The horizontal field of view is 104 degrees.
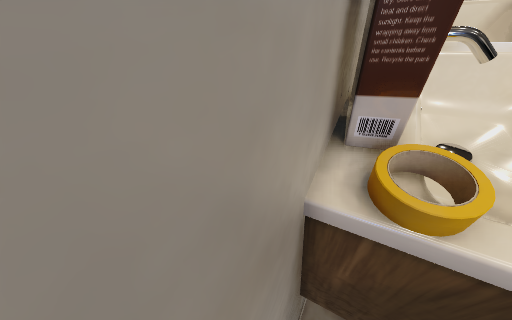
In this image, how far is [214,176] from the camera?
0.239 feet

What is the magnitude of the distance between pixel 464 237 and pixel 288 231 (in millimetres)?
176

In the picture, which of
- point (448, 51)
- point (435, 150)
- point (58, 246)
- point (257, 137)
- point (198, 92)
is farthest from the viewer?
point (448, 51)

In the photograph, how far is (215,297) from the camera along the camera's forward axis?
0.098m

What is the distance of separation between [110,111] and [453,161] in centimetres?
31.2

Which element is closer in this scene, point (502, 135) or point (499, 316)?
point (499, 316)

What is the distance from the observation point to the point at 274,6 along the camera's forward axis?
80 millimetres

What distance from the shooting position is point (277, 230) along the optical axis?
17.5 cm

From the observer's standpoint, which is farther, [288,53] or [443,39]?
[443,39]

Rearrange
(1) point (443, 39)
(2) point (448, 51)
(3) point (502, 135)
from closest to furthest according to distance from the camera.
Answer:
(1) point (443, 39), (3) point (502, 135), (2) point (448, 51)

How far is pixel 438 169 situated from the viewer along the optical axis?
0.244 meters

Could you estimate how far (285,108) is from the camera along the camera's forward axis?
11.9 cm

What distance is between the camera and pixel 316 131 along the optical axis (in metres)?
0.219

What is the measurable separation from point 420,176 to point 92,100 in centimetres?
33.5

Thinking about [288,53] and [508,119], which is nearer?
[288,53]

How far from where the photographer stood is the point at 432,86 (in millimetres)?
525

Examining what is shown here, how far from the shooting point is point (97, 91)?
0.036 meters

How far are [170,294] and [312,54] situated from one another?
15.4 centimetres

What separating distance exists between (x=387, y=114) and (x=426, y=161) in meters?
0.074

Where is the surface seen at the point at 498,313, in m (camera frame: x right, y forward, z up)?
(0.289, 0.241, -0.183)

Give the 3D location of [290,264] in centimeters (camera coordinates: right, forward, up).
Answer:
(5.0, 29.3, -15.1)

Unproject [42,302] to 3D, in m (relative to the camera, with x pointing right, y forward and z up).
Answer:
(-0.038, 0.036, -0.025)

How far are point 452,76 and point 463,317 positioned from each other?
0.526 m
